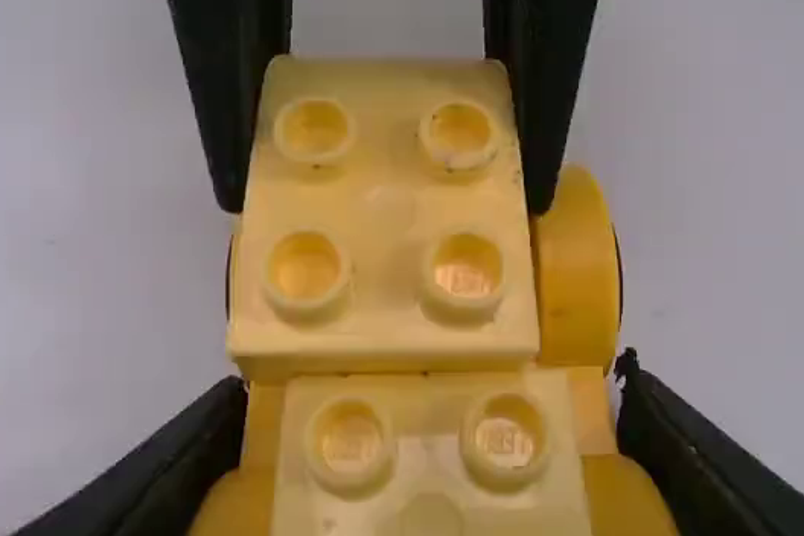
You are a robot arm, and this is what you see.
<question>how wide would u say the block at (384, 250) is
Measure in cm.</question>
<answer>About 3.2 cm across.</answer>
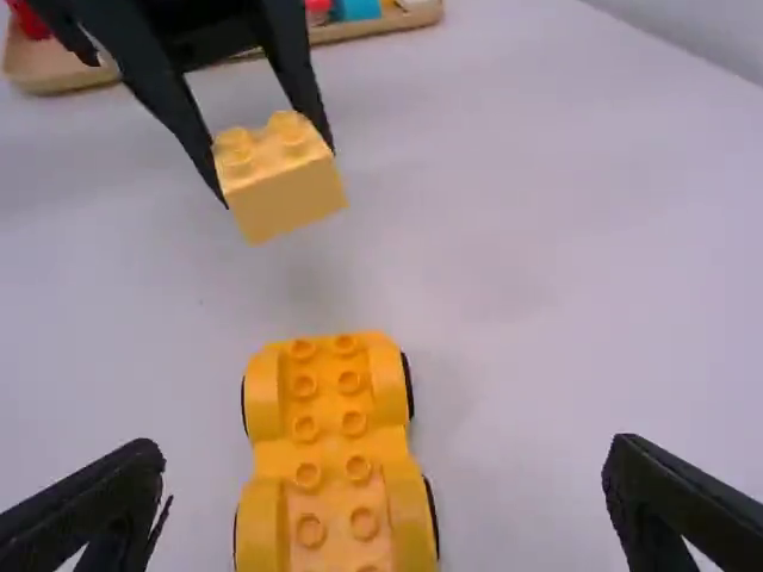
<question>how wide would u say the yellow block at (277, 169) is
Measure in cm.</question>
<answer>About 3.1 cm across.</answer>
